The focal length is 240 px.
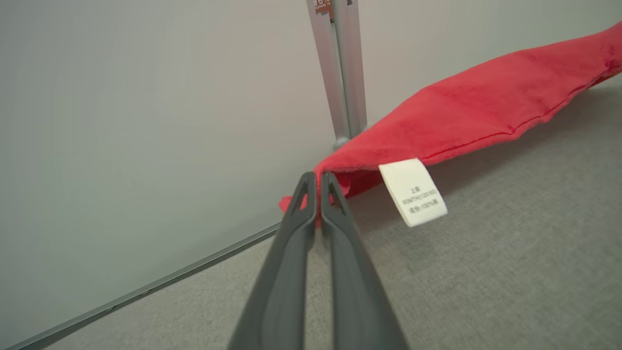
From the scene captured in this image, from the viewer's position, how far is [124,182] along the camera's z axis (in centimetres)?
38.3

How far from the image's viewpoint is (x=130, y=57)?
29.7 centimetres

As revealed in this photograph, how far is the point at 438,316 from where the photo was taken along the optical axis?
0.139 metres

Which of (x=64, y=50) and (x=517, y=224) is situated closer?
(x=517, y=224)

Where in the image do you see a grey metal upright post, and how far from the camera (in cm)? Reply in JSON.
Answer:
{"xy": [339, 73], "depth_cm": 40.6}

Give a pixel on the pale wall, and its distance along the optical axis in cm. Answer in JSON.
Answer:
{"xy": [122, 122], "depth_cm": 33.4}

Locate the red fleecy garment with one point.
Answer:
(486, 107)

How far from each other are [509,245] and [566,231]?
0.143ft

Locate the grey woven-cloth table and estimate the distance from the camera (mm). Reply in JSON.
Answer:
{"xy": [510, 272], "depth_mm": 148}

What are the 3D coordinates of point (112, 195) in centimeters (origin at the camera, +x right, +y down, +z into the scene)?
(-33.2, 4.6, 38.8)

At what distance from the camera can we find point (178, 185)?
41.7 cm

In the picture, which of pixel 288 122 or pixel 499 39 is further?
pixel 499 39

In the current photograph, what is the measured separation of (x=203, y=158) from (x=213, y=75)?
0.140 metres

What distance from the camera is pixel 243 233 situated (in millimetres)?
524

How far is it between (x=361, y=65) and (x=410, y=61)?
101mm

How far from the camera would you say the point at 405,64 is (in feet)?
1.427

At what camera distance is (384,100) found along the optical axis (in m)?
0.464

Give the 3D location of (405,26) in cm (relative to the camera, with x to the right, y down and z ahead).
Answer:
(16.0, -23.8, 39.5)

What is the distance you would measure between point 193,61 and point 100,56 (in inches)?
4.29

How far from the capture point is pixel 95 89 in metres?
0.302

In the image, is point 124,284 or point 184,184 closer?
point 184,184
